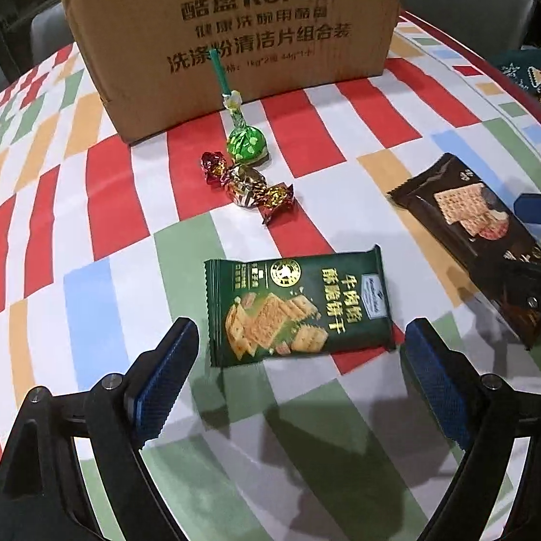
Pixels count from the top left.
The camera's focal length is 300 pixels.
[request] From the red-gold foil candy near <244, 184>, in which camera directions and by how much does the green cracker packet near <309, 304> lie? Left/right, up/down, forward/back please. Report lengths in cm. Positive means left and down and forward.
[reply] (-3.3, +5.8, -2.2)
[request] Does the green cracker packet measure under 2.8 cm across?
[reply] no
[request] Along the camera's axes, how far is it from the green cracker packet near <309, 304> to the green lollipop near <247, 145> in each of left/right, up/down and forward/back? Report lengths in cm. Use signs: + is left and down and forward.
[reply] (+3.5, -8.4, +3.5)
